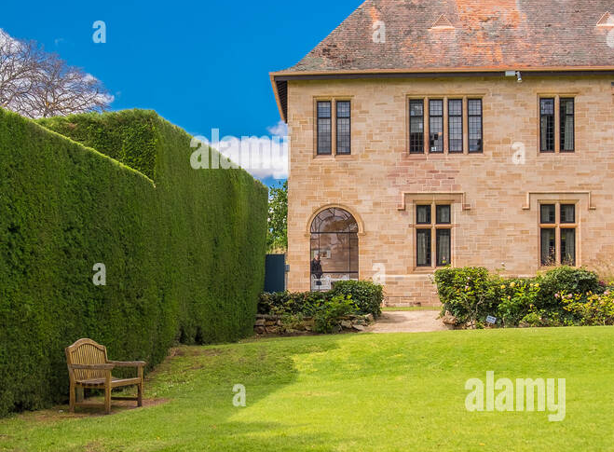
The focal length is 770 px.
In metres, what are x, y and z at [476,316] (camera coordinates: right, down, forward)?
(4.43, 2.37, 20.79)

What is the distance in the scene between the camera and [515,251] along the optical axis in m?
27.6

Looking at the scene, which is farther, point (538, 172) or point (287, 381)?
point (538, 172)

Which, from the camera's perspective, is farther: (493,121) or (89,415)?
(493,121)

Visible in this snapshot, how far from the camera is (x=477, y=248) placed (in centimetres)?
2751

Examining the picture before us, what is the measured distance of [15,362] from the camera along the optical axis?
32.1 feet

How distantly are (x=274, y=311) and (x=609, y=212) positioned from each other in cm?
1277

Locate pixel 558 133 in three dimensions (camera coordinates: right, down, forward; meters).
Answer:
(8.86, -3.29, 27.95)

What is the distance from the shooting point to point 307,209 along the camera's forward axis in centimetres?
2734

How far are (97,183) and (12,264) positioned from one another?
2817 millimetres

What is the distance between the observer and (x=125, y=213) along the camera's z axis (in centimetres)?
1323

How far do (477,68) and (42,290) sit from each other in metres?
20.6

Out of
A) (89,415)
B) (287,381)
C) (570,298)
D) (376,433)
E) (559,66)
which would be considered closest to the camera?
(376,433)

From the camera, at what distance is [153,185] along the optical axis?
47.8 ft

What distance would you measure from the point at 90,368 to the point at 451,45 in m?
21.7

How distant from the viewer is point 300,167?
27.4 m

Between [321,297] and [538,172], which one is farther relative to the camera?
[538,172]

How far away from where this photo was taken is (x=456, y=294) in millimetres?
21344

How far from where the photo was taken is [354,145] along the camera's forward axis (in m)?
27.5

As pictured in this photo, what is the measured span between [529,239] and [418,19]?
9323 mm

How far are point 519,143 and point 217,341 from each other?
46.9 feet

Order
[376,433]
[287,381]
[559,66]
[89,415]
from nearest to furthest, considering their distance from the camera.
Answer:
[376,433] < [89,415] < [287,381] < [559,66]

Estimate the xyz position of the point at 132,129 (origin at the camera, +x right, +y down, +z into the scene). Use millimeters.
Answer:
(-3413, -1899, 14729)
